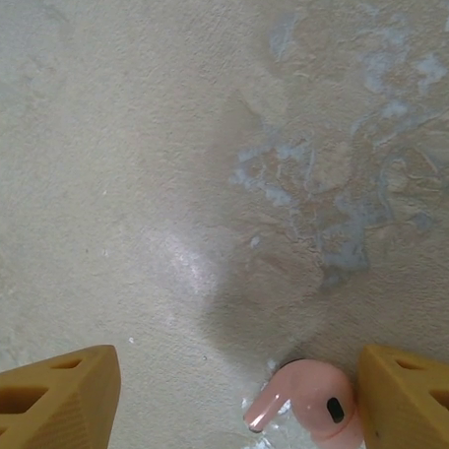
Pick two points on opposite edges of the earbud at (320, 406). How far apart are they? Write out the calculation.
Actual size ≈ 2.5 cm
Edges: (263, 389), (359, 418)
Apparent size = √((359 - 263)² + (418 - 389)²) = 100 px
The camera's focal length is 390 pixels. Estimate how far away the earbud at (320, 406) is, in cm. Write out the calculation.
Distance from the camera = focal length × actual size / apparent size = 390 × 2.5 / 100 = 9.8 cm
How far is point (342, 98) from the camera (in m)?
0.089
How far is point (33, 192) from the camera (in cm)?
13.6
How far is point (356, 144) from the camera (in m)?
0.089
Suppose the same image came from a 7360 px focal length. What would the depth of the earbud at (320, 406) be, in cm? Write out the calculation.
Distance from the camera = focal length × actual size / apparent size = 7360 × 2.5 / 100 = 184.0 cm
